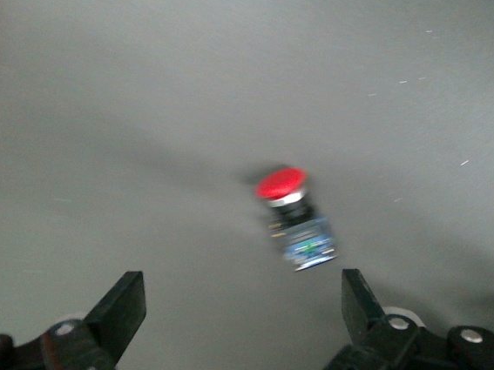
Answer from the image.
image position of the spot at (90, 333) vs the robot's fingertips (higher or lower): lower
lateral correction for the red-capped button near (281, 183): right
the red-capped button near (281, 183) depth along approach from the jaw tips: 4in
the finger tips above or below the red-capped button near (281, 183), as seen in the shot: below
